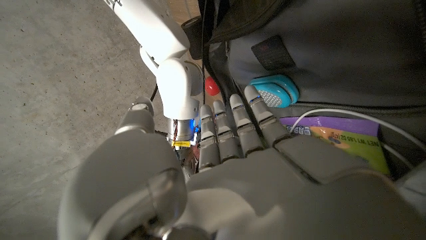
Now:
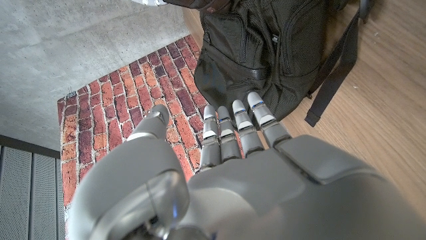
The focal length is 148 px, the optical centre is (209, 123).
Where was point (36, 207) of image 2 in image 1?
out of view
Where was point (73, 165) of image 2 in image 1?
out of view
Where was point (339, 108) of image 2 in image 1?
out of view
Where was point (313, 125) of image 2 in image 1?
out of view
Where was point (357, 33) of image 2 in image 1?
out of view
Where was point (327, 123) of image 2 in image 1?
out of view
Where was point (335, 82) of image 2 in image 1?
out of view
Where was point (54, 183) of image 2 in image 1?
out of view
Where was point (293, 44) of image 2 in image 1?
out of view
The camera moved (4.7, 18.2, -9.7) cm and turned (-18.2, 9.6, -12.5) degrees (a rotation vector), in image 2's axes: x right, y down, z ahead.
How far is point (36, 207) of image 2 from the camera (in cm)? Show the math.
Match in image 1: out of view, so can't triangulate
Estimated depth ~ 114.2 cm
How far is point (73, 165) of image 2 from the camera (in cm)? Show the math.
Match in image 1: out of view, so can't triangulate
Estimated depth ~ 68.9 cm
